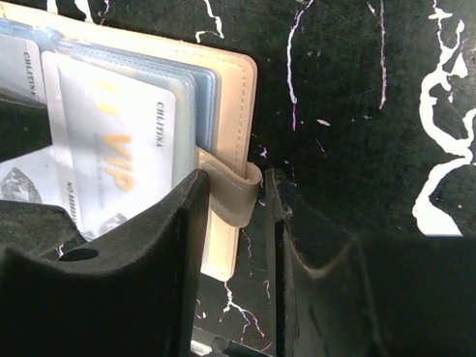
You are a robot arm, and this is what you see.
(1) Which half of the picture would contain the whitish credit card at [114, 112], right or left, after a flip that keeps the left and right edges where they are?
Solution: left
(2) With columns numbered from the left edge, is the column shift that would bring the whitish credit card at [114, 112] to the centre negative or positive?
Solution: positive
